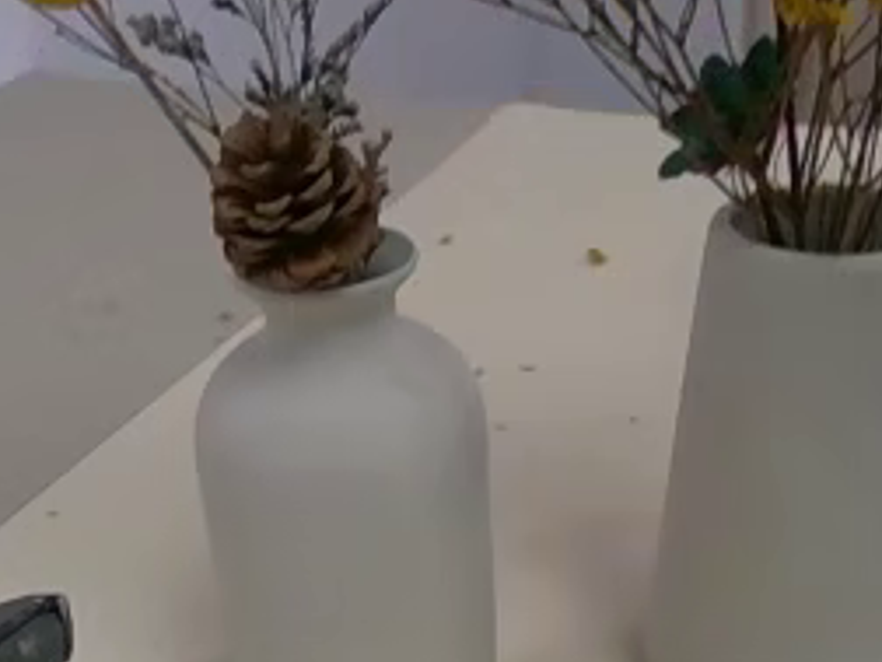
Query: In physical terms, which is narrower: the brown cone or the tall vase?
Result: The brown cone.
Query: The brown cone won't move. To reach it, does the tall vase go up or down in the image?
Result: Up.
